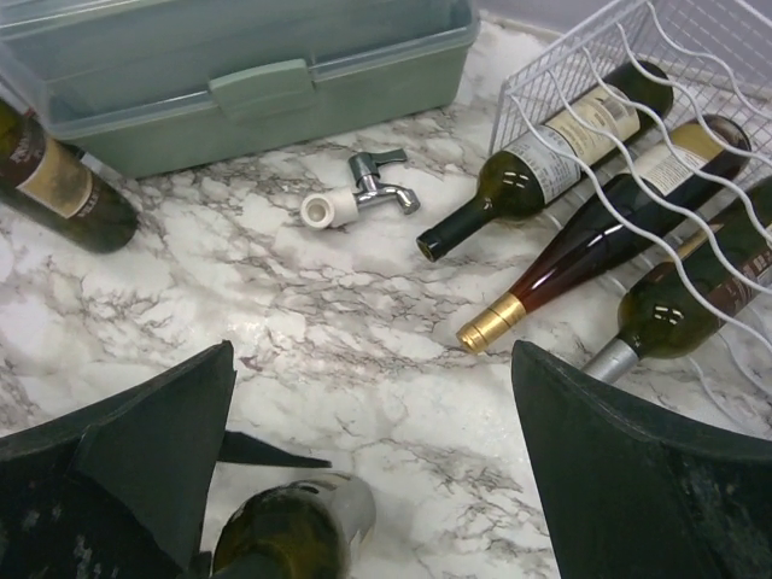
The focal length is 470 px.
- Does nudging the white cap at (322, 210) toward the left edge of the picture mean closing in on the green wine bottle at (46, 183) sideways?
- Yes.
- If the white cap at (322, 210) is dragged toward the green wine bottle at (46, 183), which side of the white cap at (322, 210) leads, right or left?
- Left.
